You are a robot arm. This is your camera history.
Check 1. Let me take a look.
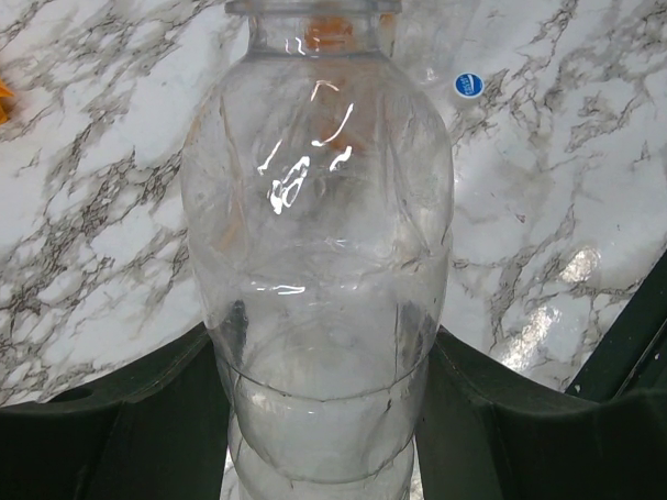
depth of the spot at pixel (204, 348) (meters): 0.109
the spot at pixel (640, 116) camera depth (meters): 0.393
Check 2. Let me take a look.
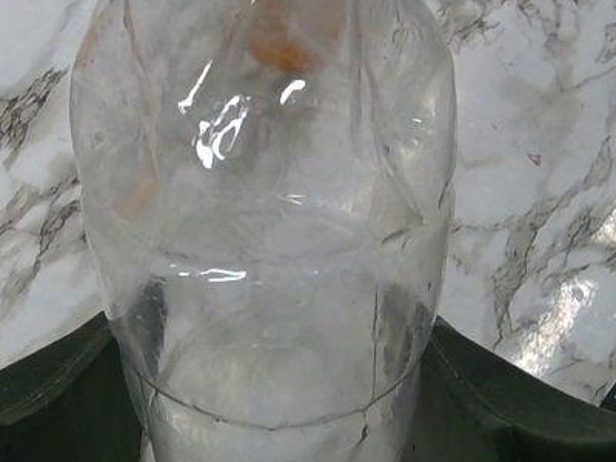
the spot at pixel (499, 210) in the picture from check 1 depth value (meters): 0.371
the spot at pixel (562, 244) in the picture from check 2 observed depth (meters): 0.353
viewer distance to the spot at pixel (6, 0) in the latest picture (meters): 0.399
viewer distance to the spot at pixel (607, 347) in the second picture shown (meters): 0.338
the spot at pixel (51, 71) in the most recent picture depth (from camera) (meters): 0.385
